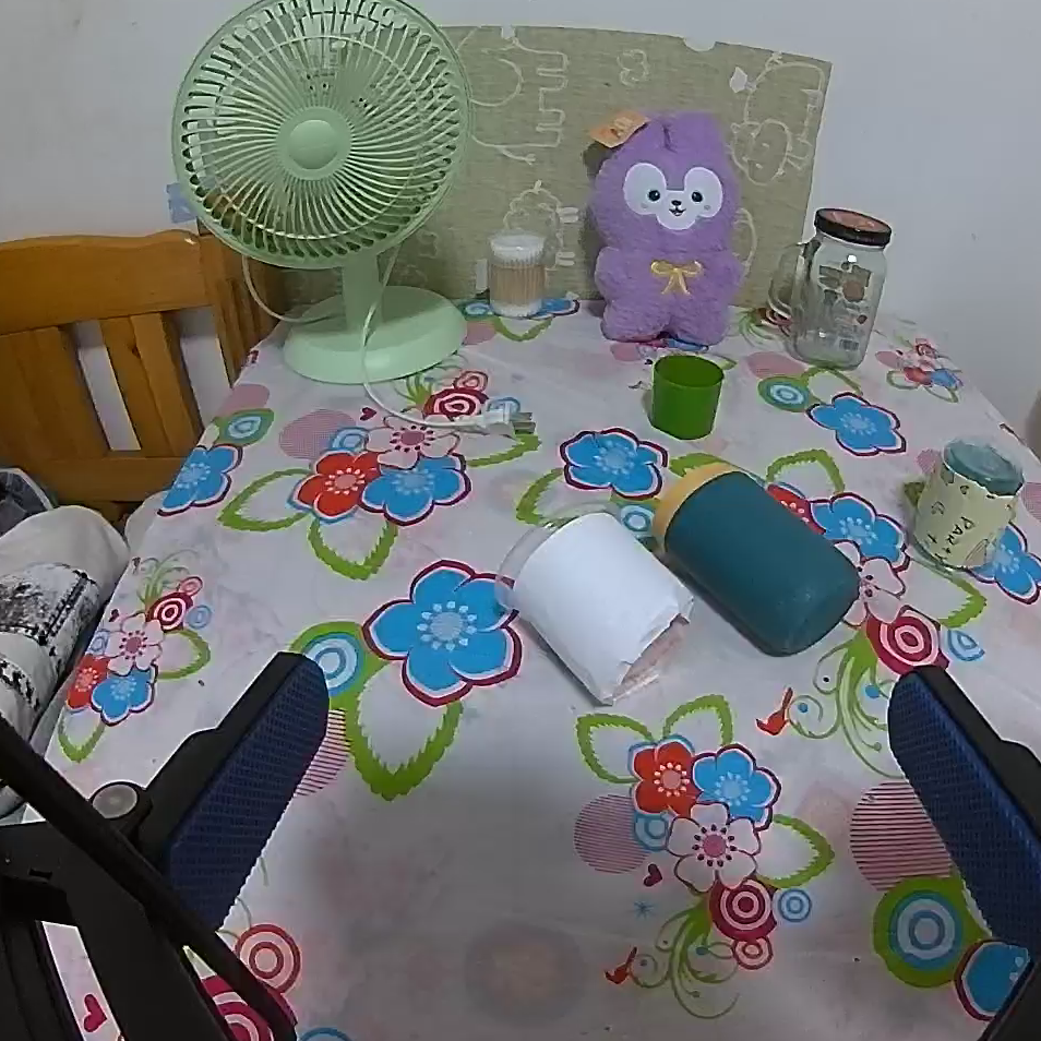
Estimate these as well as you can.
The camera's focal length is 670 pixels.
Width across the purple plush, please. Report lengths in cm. 12.3
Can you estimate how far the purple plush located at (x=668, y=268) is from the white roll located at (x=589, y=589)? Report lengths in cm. 37.7
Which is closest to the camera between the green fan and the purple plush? green fan
